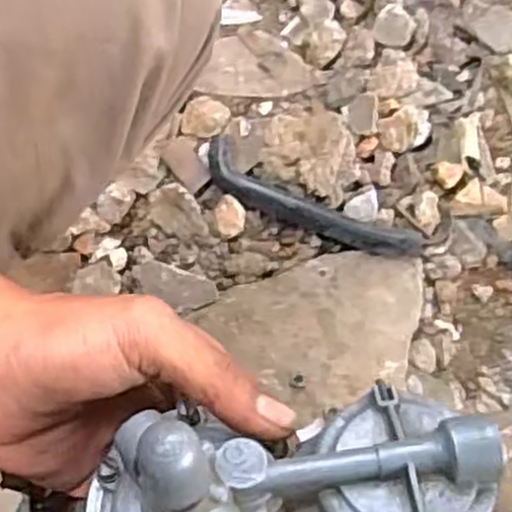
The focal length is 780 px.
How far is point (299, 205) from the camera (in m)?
0.701
